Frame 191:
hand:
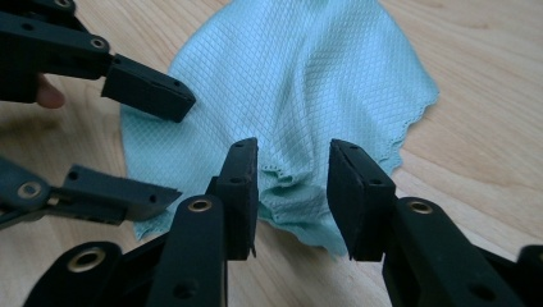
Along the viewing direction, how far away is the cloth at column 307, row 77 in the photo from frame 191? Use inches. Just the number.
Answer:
5.4
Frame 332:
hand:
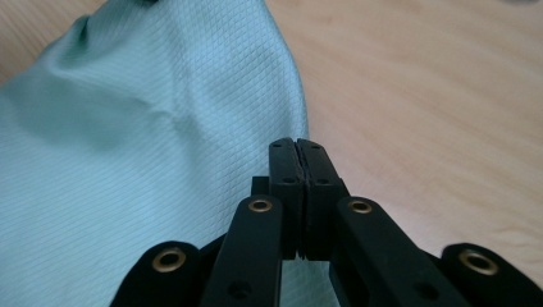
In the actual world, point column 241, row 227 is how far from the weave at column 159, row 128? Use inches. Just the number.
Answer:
4.4
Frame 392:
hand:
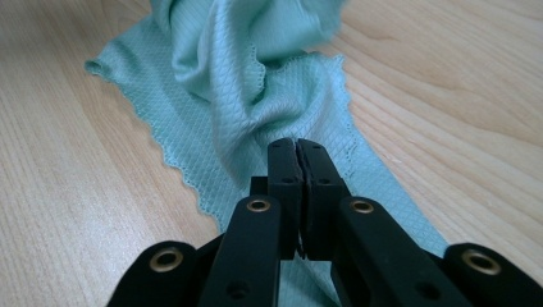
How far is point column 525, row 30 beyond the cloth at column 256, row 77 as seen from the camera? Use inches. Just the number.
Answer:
1.6
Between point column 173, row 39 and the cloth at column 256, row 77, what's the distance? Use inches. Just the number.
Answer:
2.2
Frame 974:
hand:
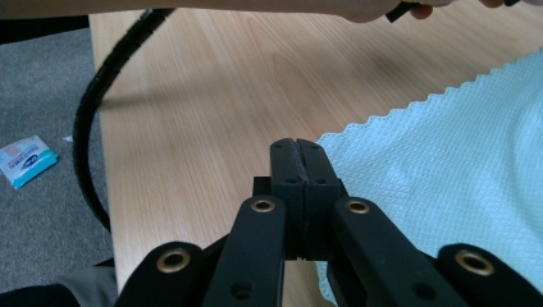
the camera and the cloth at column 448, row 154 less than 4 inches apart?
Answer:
No
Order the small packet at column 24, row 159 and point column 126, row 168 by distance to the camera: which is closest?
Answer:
point column 126, row 168
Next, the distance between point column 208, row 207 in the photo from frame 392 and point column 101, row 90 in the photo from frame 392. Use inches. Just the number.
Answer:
3.7
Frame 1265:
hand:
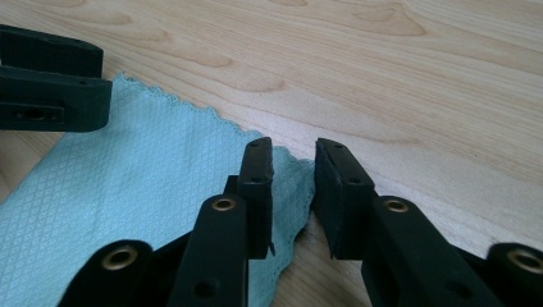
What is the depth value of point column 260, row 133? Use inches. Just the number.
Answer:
5.0
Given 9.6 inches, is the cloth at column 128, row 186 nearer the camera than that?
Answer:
Yes
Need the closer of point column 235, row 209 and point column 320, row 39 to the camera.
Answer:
point column 235, row 209
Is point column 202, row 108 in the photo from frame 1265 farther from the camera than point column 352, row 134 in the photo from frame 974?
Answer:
No
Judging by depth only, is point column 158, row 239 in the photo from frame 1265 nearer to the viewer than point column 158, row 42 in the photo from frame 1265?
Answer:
Yes
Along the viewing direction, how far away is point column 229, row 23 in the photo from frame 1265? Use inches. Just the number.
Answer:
6.4
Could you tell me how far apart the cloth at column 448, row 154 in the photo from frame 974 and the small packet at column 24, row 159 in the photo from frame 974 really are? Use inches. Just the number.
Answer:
42.2
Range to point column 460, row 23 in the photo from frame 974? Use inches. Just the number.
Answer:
11.0
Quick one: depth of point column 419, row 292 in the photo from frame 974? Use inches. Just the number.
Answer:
1.9
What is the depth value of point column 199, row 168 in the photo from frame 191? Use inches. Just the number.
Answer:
5.4
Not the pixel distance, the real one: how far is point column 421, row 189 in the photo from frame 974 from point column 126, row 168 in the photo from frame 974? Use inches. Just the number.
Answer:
6.9
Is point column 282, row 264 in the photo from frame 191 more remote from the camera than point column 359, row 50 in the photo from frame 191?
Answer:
No
